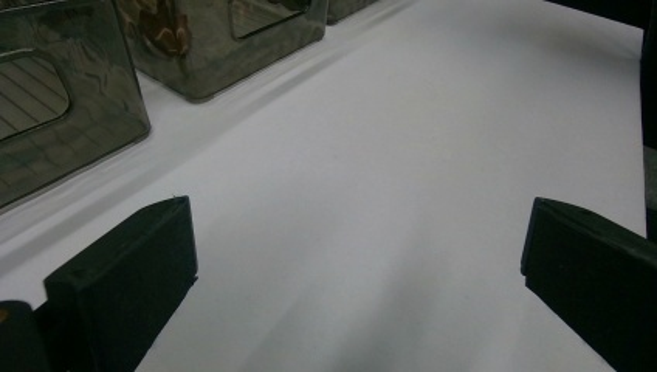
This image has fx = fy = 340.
What's the front-to-back distance from the spot at pixel (313,320) to the spot at pixel (295,234), relative to the camera in mm?
Answer:
26
Give the depth of the spot at pixel (405,62) relative to the camera. Measure in mm.
Answer:
291
How much distance separates the camera from the spot at pixel (313,65) in mm?
Answer:
267
Report the point-to-point distance between the spot at pixel (295,234) and the spot at pixel (574,51). Measure in mm.
Answer:
380
Relative to the camera, is the spot at pixel (174,307) farther off than the spot at pixel (574,51)?
Answer:
Nope
Give the depth of the spot at pixel (93,82) relative to the camera. Measure in mm.
Answer:
152
The spot at pixel (313,320) is how far from the spot at pixel (313,65) in mm?
Answer:
200
What distance separates the spot at pixel (405,62) from the spot at pixel (174,307) in mm?
Answer:
273
